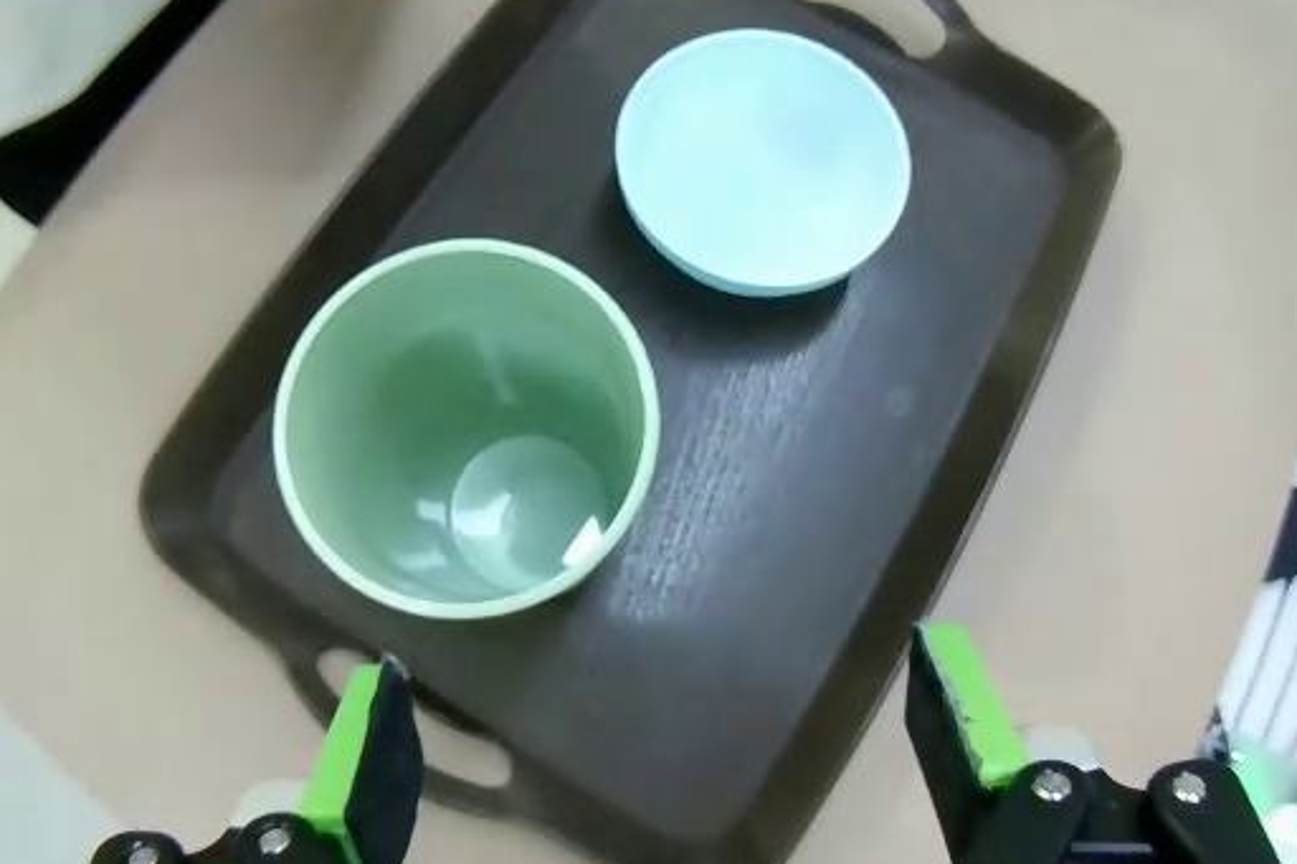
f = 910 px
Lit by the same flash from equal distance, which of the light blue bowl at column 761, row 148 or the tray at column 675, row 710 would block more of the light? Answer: the tray
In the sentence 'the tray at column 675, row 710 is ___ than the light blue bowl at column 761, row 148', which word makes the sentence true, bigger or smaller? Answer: bigger
